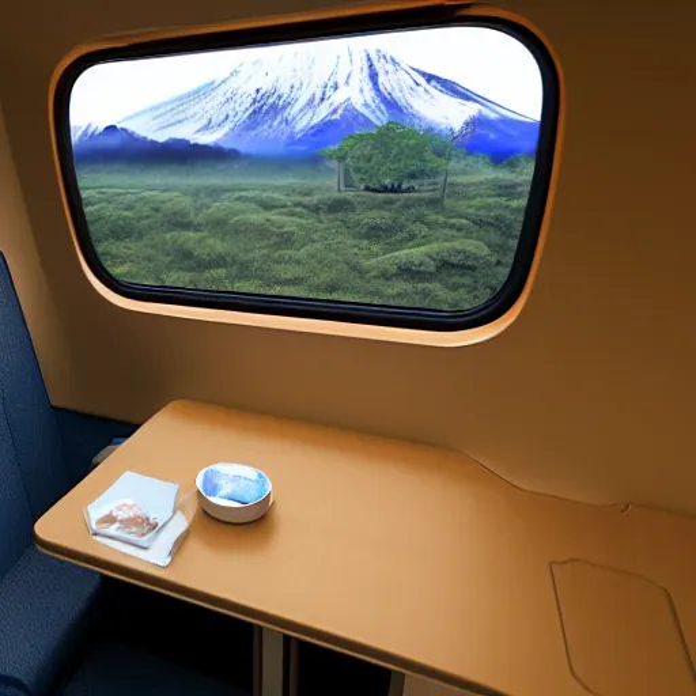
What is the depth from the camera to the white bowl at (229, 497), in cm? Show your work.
Edge pixels: (197, 492), (272, 492)
Physical span parallel to the image plane ≈ 14.6 cm
Span in the image = 272 − 197 = 75 px
Focal length ≈ 520 px
Distance from the camera = focal length × physical span / span in the image = 520 × 14.6 / 75 = 101.2 cm
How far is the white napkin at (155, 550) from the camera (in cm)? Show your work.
Edge pixels: (95, 540), (184, 514)
Physical span parallel to the image plane ≈ 16.2 cm
Span in the image = √((184 − 95)² + (540 − 514)²) = 93 px
Distance from the camera = focal length × physical span / span in the image = 520 × 16.2 / 93 = 90.6 cm
